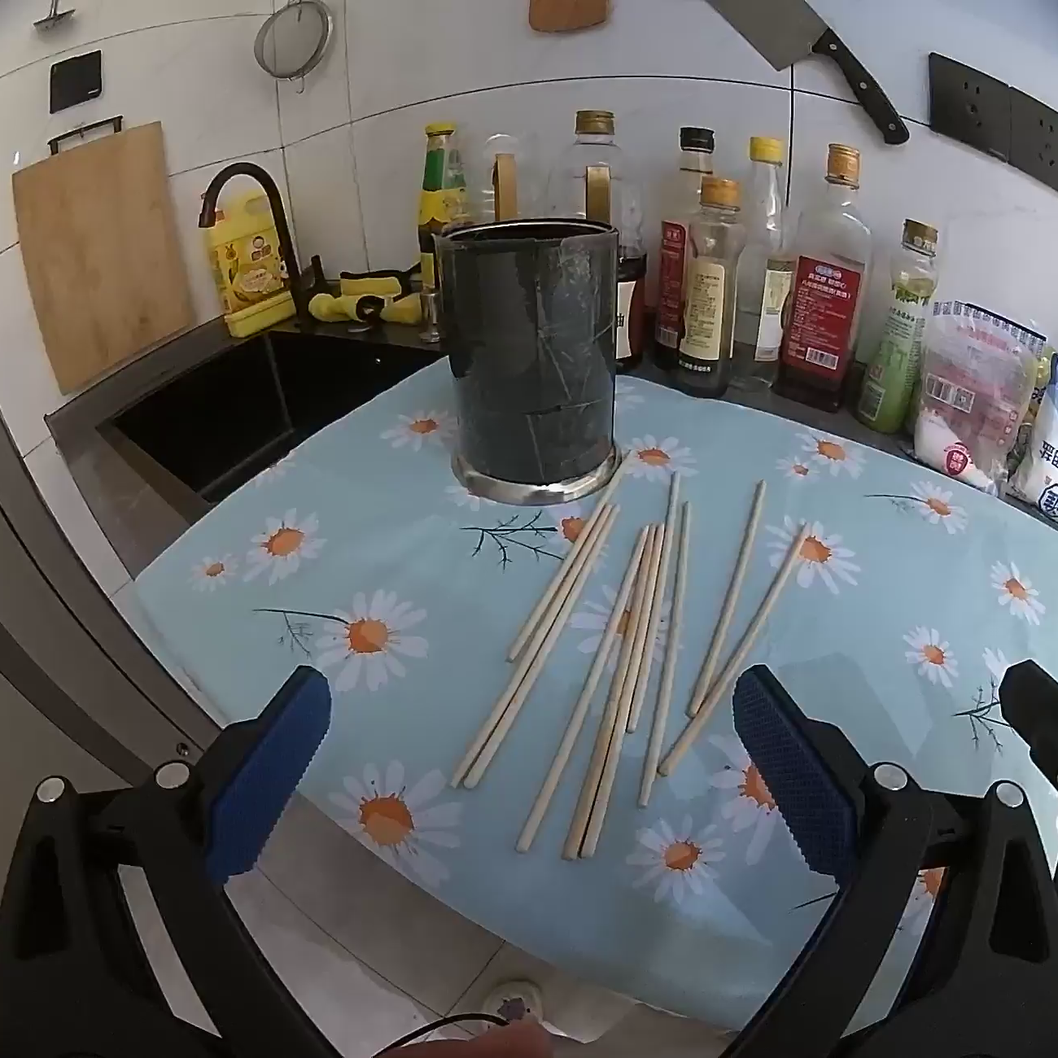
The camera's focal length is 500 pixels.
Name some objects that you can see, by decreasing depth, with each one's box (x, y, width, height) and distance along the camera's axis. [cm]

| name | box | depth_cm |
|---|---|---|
| glass bottle | [653, 127, 62, 243] | 37.8 |
| glass bottle | [736, 137, 58, 248] | 36.1 |
| glass bottle | [856, 219, 82, 215] | 35.5 |
| glass bottle | [545, 110, 102, 261] | 34.3 |
| glass bottle | [674, 177, 73, 220] | 34.2 |
| glass bottle | [773, 144, 99, 267] | 32.8 |
| wooden chopstick | [516, 533, 129, 320] | 23.3 |
| wooden chopstick | [451, 504, 165, 284] | 19.0 |
| wooden chopstick | [562, 526, 92, 333] | 16.6 |

